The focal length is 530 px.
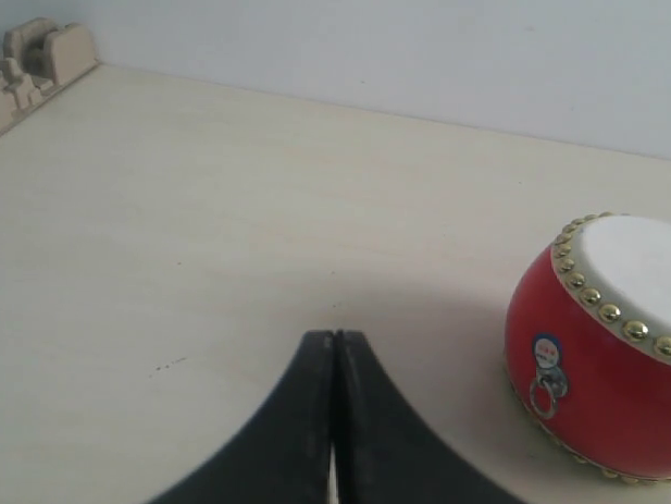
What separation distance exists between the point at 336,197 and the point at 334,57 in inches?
8.79

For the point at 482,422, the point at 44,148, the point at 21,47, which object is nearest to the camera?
the point at 482,422

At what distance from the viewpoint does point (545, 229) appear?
0.50 metres

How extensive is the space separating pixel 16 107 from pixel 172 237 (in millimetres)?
256

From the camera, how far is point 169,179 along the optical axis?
488 mm

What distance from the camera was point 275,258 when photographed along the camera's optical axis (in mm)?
419

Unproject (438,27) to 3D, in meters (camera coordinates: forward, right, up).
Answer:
(0.597, 0.117, 0.253)

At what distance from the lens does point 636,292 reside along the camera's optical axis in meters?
0.26

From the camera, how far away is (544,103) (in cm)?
63.9

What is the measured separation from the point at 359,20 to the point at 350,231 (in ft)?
0.93

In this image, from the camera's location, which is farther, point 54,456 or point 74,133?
point 74,133

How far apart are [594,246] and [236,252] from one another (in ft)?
0.83

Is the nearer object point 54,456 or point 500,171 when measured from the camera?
point 54,456

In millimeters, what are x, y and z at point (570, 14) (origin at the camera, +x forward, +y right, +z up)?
(575, 254, 257)

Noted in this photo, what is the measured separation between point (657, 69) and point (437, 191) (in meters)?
0.30

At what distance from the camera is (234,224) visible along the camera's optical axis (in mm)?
448

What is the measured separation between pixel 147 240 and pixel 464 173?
1.088ft

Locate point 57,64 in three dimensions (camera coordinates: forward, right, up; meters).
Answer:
(0.589, -0.308, 0.207)

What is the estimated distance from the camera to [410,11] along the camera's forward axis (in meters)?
0.59

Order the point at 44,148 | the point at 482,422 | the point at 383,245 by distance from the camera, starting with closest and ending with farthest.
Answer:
the point at 482,422, the point at 383,245, the point at 44,148

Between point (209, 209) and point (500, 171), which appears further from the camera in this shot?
point (500, 171)

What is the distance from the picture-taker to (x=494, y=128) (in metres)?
0.67

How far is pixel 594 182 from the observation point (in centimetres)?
59.1
